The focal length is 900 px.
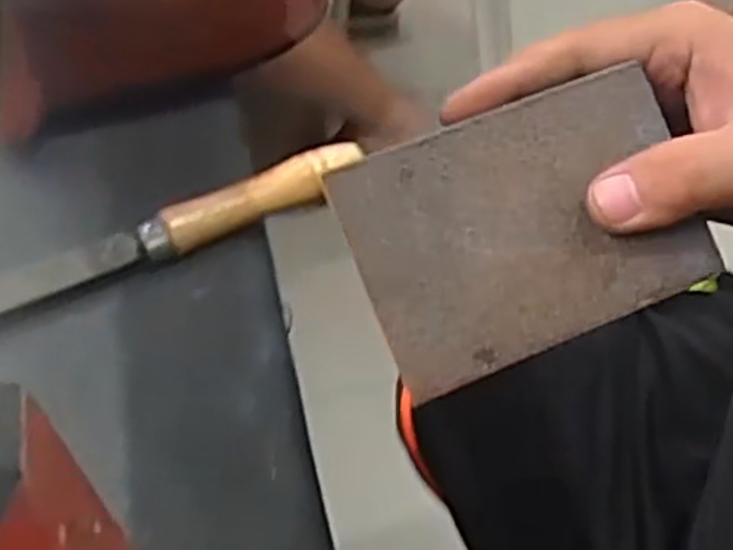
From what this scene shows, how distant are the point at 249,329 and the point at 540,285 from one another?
13.5 centimetres

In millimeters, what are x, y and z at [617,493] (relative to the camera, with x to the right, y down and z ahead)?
(136, 117, 472)

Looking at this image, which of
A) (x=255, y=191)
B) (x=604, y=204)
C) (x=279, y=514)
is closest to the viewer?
(x=604, y=204)

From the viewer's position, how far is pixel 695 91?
10.20 inches

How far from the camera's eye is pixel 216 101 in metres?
0.436

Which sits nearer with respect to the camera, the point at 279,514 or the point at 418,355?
the point at 418,355

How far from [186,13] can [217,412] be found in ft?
0.685

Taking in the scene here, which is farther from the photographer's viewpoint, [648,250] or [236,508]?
[236,508]

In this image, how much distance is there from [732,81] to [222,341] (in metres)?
0.203

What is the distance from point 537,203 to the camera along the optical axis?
250 mm

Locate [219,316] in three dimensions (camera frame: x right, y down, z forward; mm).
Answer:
(-52, 14, 352)

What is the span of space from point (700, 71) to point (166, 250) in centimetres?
21.1

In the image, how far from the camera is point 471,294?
0.814ft

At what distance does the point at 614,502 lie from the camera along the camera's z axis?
0.472 metres

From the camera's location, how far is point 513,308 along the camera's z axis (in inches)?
9.78

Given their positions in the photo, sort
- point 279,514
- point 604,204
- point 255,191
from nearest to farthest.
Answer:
1. point 604,204
2. point 279,514
3. point 255,191

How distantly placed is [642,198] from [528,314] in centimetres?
4.6

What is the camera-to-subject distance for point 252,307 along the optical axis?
0.354 metres

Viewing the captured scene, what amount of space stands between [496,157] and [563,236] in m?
0.030

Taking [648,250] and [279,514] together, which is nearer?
[648,250]

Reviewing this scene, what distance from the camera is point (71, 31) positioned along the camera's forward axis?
431 millimetres

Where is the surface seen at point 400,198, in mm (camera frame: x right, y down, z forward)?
(11, -21, 251)

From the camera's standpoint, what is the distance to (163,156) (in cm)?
44.0
